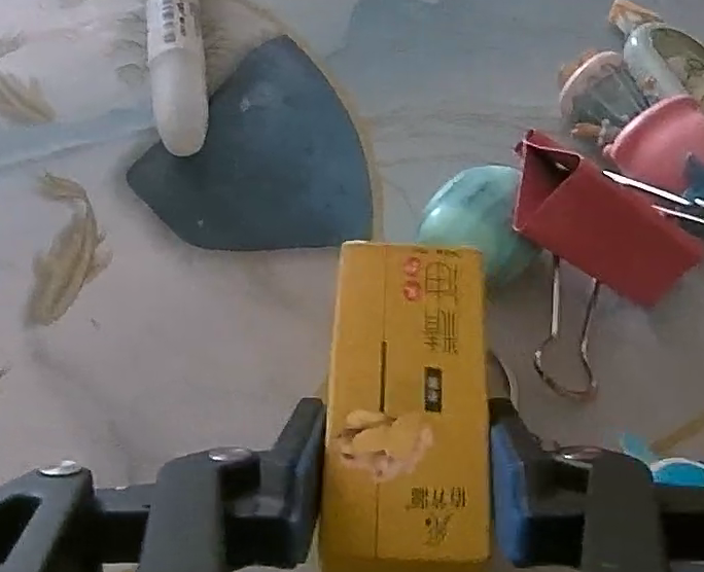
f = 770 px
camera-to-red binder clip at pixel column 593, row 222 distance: 183 mm.
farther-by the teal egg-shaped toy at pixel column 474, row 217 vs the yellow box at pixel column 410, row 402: 50 mm.
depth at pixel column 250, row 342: 186 mm.
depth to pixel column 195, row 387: 177 mm.
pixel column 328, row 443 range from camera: 135 mm.
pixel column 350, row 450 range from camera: 134 mm.
